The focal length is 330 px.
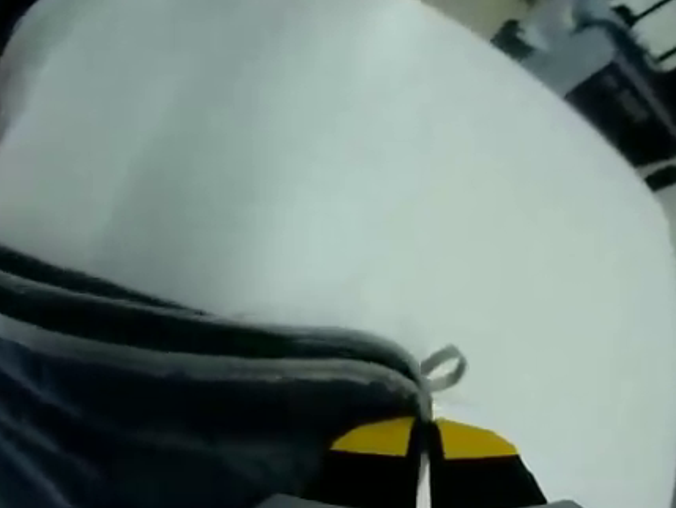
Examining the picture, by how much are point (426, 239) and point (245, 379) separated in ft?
0.515

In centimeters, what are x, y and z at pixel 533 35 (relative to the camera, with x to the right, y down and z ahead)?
(111.6, -141.6, 150.8)

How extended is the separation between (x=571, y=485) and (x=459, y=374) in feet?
0.666

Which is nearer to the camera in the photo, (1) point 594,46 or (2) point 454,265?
(2) point 454,265

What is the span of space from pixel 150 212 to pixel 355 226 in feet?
0.441

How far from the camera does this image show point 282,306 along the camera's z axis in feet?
0.631

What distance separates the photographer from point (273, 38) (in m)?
0.246

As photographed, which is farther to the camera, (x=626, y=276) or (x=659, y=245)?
(x=659, y=245)

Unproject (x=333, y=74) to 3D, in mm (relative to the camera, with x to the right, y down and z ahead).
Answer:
(-11, -149, 254)

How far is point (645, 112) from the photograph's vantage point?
1235 mm

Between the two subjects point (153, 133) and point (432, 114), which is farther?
point (432, 114)

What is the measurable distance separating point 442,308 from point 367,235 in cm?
7.3

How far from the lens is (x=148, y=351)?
0.146 meters

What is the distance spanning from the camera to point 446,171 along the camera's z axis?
0.861 feet

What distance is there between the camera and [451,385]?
203 millimetres

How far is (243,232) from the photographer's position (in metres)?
0.198

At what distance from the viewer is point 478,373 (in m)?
0.218
